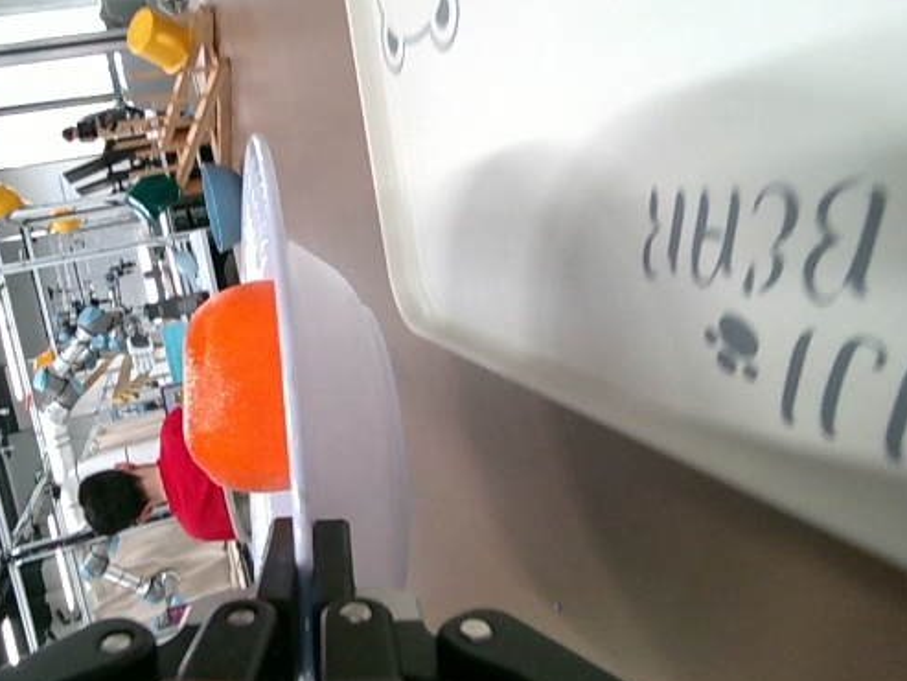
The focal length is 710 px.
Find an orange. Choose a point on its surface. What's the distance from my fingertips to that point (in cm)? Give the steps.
Where the fingertips would meet: at (314, 554), depth ≈ 16.4 cm
Orange: at (236, 435), depth ≈ 22.0 cm
Ahead = object depth − fingertip depth = 22.0 − 16.4 = 5.6 cm
Right of the fingertips ≈ -2.8 cm
Down from the fingertips ≈ -1.7 cm
Distance = √(ahead² + right² + down²) = √(5.6² + (-2.8)² + (-1.7)²) = 6.5 cm
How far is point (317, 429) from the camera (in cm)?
16.7
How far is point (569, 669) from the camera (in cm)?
10.1
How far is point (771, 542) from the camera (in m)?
0.21
